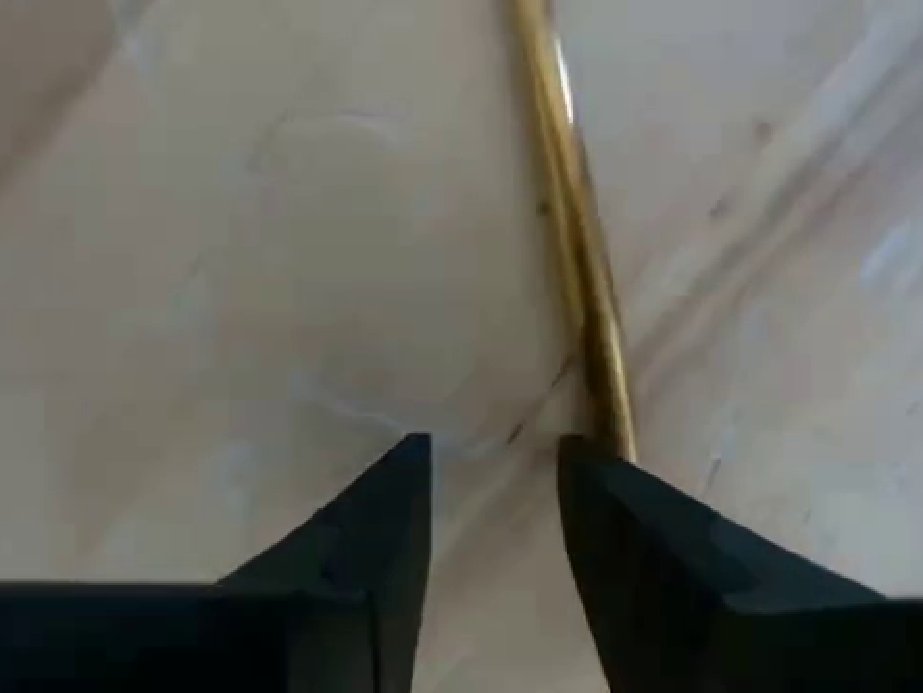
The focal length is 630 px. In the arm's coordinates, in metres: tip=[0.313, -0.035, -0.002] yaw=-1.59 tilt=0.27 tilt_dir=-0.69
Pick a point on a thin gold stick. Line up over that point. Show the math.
Thin gold stick: pixel (570, 193)
Going straight down, the gripper lands at: (475, 463)
Error right in the image ≈ 0.015 m
Error up in the image ≈ 0.046 m
Image right, in the arm's axes = (cos(yaw), sin(yaw)) = (cos(-1.59), sin(-1.59)) = (-0.019, -1.000)
Image up, in the arm's axes = (-sin(yaw), cos(yaw)) = (1.000, -0.019)
Move = error right * image right + error up * image up = 0.015 * (-0.019, -1.000) + 0.046 * (1.000, -0.019) = (0.046, -0.016) m
Goal = tip + move = (0.313, -0.035) + (0.046, -0.016) = (0.359, -0.051) m
Distance to move = sqrt(0.046^2 + (-0.016)^2) = 0.049 m
Already lined up (within 0.02 m)? 0.049 >= 0.02, so no
